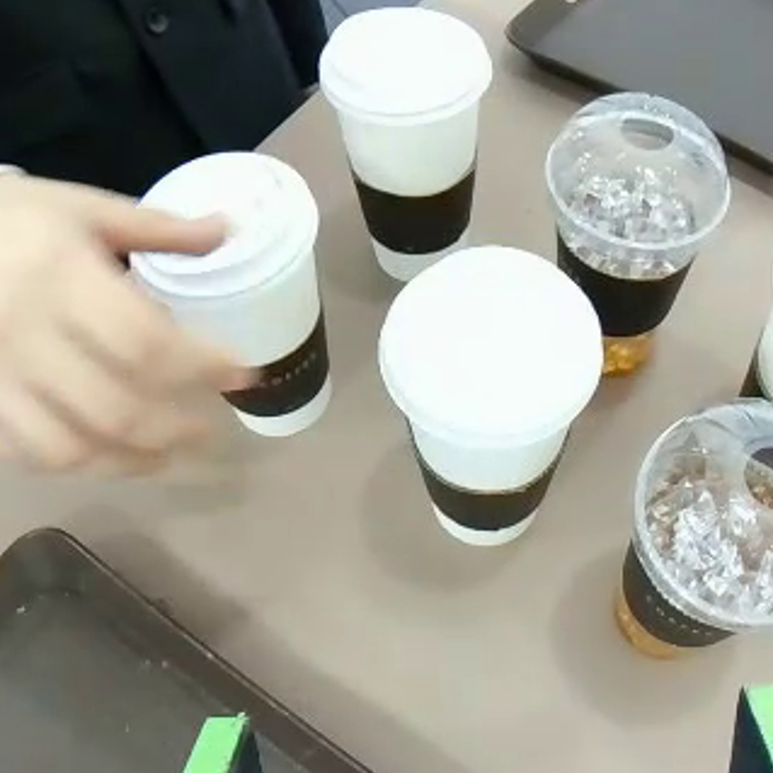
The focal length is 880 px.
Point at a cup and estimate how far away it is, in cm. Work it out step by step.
Position in the image: (493, 345)
Opposite edges: (411, 425), (599, 352)
Apparent span = √((599 - 411)² + (425 - 352)²) = 202 px
True span ≈ 8.0 cm
Distance from the camera = focal length × true span / apparent span = 880 × 8.0 / 202 = 34.9 cm
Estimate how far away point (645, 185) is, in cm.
39.5
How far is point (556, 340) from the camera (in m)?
0.339
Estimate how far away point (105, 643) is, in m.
0.475
